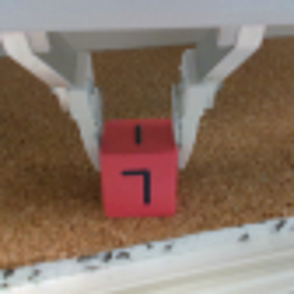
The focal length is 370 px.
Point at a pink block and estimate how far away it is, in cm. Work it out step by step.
Pixel: (141, 166)
Endpoints: (103, 168), (176, 168)
Span in the image = 176 − 103 = 73 px
True span ≈ 3.4 cm
Distance = focal length × true span / span in the image = 370 × 3.4 / 73 = 17.2 cm
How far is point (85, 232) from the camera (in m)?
0.165
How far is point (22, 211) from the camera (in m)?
0.177
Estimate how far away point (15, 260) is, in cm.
15.2
